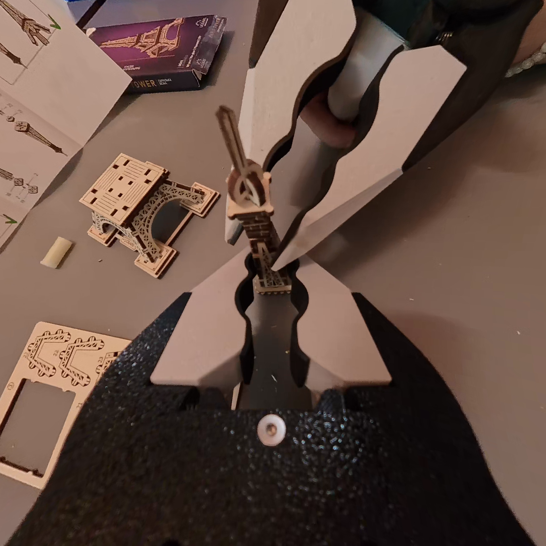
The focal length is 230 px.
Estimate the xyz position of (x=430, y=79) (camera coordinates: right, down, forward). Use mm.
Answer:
(58, -71, 84)

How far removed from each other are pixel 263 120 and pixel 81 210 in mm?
212

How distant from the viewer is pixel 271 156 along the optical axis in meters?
0.09

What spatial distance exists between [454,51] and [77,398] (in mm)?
263

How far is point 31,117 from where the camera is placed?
0.21 meters

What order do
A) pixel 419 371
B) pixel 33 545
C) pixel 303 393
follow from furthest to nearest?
pixel 303 393 > pixel 419 371 > pixel 33 545

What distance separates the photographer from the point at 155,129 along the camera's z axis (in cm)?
22.9

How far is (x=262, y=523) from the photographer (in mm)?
38

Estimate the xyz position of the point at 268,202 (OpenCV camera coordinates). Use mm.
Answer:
(-1, -22, 71)

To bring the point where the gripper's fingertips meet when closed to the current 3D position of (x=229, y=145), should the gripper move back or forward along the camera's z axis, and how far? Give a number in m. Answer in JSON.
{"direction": "back", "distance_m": 0.100}

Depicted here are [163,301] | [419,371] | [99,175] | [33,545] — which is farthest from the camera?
[99,175]

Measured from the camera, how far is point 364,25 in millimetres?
97

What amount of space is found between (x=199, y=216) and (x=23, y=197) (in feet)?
0.57

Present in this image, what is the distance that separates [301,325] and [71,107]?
1.019ft

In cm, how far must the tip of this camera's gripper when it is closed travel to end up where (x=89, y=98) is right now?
25.5

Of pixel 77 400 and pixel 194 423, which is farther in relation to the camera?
pixel 77 400

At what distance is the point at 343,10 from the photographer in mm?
81

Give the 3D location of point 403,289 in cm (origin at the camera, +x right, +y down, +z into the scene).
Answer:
(8.2, 1.1, 14.5)

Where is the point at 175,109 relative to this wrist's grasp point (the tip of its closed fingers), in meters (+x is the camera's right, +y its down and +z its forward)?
(-0.100, -0.153, 0.082)

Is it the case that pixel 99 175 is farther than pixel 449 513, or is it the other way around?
pixel 99 175

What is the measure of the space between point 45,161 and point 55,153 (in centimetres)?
1.2

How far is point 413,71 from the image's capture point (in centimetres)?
8.3

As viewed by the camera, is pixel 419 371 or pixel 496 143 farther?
pixel 496 143

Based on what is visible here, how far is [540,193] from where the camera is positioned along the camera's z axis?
15.1 cm

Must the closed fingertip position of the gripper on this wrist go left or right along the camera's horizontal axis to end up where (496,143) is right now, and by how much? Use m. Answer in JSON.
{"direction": "right", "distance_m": 0.164}

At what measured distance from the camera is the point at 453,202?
0.16 m

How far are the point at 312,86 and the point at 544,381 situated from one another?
183 mm
